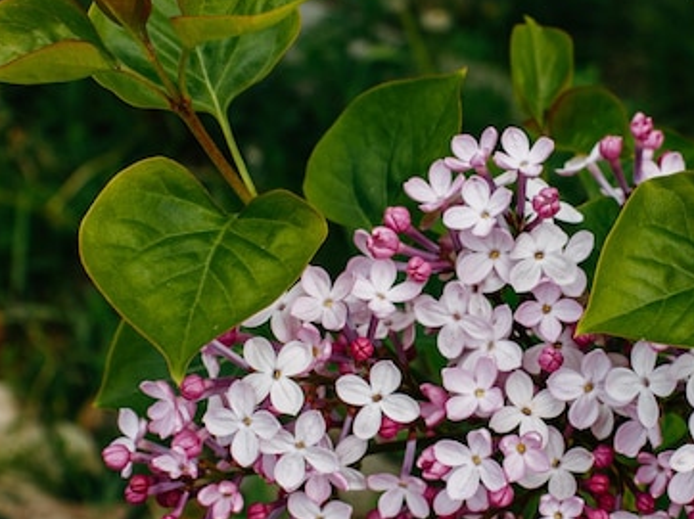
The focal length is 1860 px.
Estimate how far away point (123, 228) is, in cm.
38.5
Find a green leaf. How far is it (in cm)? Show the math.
Position in the image: (190, 255)
Edges: (81, 251), (309, 257)
Apparent span = √((309 − 81)² + (257 − 251)²) = 228 px
True span ≈ 4.7 cm
Distance = focal length × true span ÷ apparent span = 1860 × 4.7 ÷ 228 = 38.3 cm
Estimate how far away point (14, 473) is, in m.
0.85
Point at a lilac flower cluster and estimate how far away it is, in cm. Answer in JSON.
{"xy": [512, 408], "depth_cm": 38.4}
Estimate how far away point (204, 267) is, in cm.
38.4
